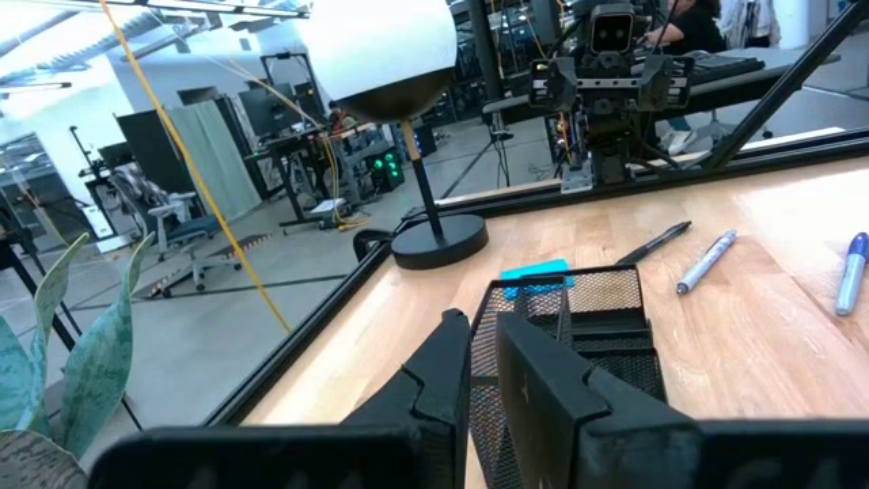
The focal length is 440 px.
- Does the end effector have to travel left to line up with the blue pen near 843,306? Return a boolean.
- false
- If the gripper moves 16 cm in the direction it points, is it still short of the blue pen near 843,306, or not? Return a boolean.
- true
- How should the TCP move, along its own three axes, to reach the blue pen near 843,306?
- 29.9 cm to the right; 9.9 cm down; 20.2 cm forward
